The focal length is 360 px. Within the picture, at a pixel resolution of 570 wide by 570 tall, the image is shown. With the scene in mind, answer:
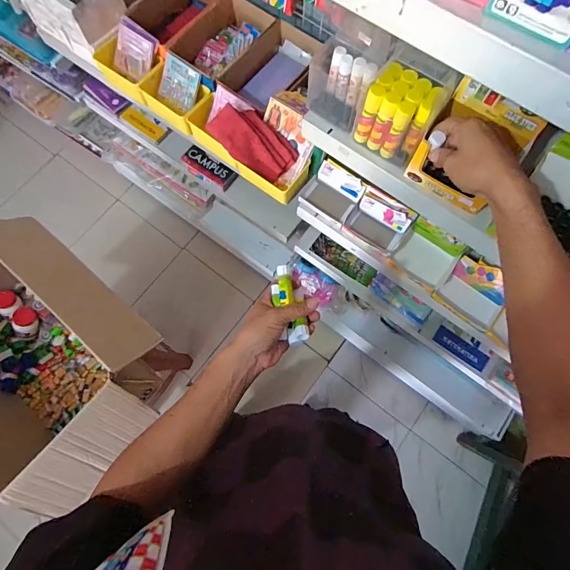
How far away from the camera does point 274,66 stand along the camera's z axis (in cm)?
100.5

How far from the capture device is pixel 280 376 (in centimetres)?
148.1

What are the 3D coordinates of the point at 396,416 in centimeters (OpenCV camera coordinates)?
(43.6, 51.5, 142.1)

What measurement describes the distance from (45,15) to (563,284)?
4.250ft

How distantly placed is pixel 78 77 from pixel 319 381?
1.395 meters

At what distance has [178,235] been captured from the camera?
157.7 centimetres

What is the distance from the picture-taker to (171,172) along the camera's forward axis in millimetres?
1475

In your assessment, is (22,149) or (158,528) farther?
(22,149)

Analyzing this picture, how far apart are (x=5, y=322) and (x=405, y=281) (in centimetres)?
106.1

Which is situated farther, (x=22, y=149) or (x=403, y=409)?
(x=22, y=149)

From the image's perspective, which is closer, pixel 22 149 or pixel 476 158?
pixel 476 158

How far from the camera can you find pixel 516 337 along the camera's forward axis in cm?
38.7

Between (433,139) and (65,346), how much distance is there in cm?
102.1

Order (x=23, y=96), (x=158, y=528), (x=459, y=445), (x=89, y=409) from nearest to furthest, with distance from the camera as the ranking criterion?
1. (x=158, y=528)
2. (x=89, y=409)
3. (x=459, y=445)
4. (x=23, y=96)

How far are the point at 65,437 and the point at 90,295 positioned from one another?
285 millimetres

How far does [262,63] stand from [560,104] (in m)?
0.822

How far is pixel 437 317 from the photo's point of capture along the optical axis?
103.8cm

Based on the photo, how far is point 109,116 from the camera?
1.305 metres

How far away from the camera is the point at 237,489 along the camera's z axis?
40.2 centimetres

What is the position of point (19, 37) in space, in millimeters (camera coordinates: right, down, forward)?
(-856, -799, 1174)

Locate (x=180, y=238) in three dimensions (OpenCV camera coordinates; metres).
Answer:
(-0.455, -0.203, 1.575)

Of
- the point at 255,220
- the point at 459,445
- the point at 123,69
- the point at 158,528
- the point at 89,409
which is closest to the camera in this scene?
the point at 158,528

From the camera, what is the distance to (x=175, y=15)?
103.5 centimetres
